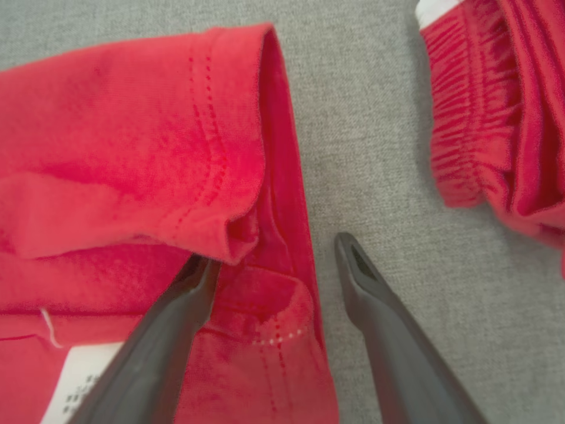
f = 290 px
The spot at (x=45, y=278) lies at roughly 9.4 centimeters from the camera.
In the real scene, the spot at (x=389, y=276) and the spot at (x=498, y=285) are separated by 3.4 centimeters, point to point.
Seen from the camera, the spot at (x=172, y=301) lies at a depth of 7.4 centimeters.
Relative to the camera, the spot at (x=389, y=276) sits at a depth of 9.1 centimeters.
The camera depth at the spot at (x=42, y=235) is 8.6 centimeters.
